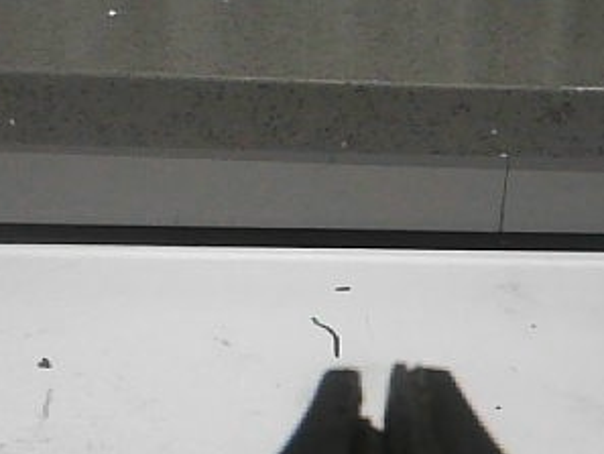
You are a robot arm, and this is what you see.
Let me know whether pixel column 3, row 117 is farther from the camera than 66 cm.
No
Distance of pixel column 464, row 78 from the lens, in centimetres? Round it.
51 cm
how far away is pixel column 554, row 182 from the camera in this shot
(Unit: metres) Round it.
0.53 m
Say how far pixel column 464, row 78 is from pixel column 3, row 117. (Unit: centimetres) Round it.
23 cm
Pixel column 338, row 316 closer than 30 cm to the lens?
No
